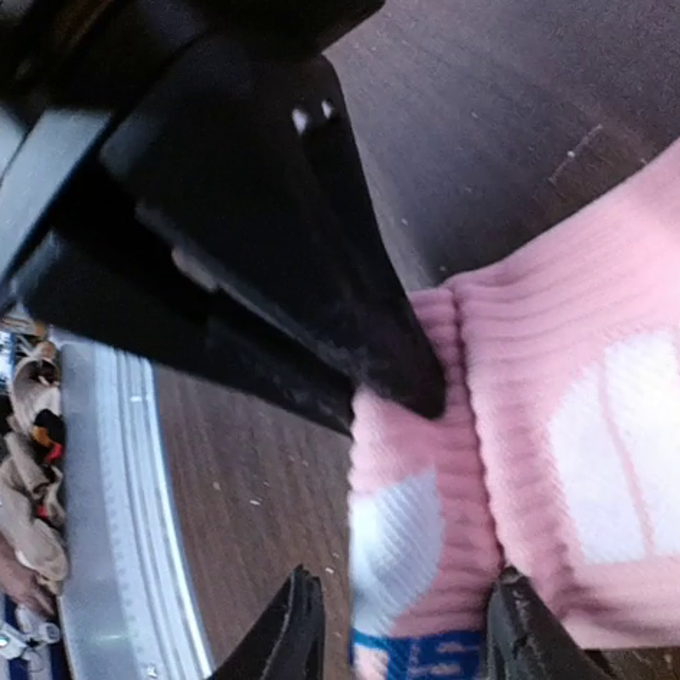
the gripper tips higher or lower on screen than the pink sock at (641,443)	Lower
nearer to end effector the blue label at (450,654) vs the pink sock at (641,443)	The blue label
